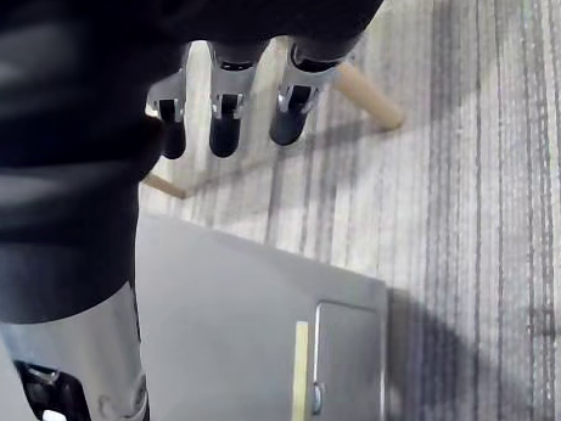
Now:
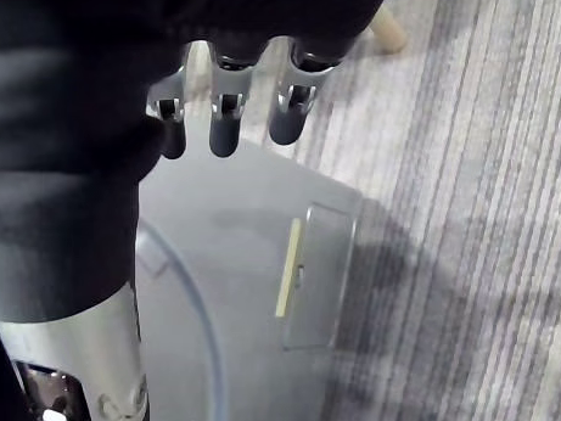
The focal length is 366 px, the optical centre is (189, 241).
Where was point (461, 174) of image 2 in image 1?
[505, 253]
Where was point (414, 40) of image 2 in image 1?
[413, 114]
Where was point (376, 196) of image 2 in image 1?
[404, 285]
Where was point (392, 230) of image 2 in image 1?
[433, 327]
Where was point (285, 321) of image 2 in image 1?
out of view
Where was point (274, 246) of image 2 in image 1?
[273, 362]
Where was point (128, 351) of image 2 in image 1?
on the gripper
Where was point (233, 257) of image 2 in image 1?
[211, 385]
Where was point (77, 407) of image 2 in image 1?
on the gripper
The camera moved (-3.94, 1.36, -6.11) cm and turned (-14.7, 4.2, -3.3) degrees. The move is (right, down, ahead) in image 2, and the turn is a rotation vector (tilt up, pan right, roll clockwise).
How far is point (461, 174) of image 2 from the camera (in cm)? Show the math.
Match in image 1: (505, 253)
Lens distortion: small
Without the rotation = (505, 253) rotated by (14.7, -4.2, 3.3) degrees = (467, 177)
Parallax in x = 467 - 461 = 6 px, too small to triangulate
Depth by eye ≈ 38.6 cm
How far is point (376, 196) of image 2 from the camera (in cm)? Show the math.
Match in image 1: (404, 285)
Lens distortion: small
Without the rotation = (404, 285) rotated by (14.7, -4.2, 3.3) degrees = (369, 202)
Parallax in x = 369 - 376 = -7 px, too small to triangulate
Depth by eye ≈ 44.8 cm
